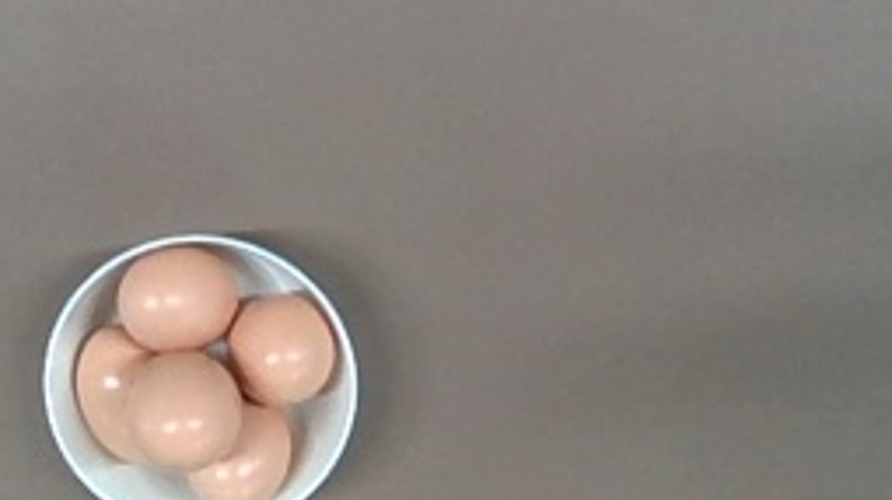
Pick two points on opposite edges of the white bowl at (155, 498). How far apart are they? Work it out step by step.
Physical size ≈ 11.9 cm
Edge pixels: (47, 384), (355, 384)
Size in the image = 355 - 47 = 308 px
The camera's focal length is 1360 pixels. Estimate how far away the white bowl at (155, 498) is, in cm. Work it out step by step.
Depth = focal length · physical size / size in the image = 1360 · 11.9 / 308 = 52.5 cm
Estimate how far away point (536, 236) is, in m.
0.551
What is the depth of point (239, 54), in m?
0.540
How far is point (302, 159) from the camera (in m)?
0.546
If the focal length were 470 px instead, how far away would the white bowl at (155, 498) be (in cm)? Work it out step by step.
Depth = focal length · physical size / size in the image = 470 · 11.9 / 308 = 18.2 cm
